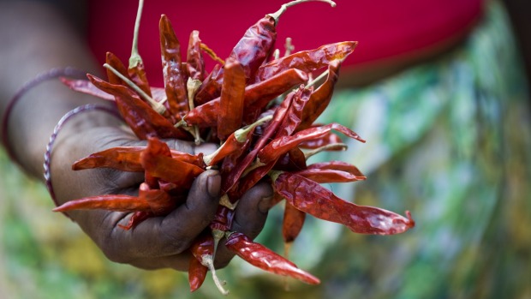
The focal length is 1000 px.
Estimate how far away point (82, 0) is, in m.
0.77
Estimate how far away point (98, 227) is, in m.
0.56
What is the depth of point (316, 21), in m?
0.77
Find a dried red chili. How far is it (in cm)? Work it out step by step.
Location: (338, 206)
Endpoints: (273, 184), (405, 230)
Apparent size = sqrt((405 - 273)**2 + (230 - 184)**2) = 140 px
True size ~ 7.3 cm
Distance from the camera = focal length * true size / apparent size = 1000 * 7.3 / 140 = 52.1 cm
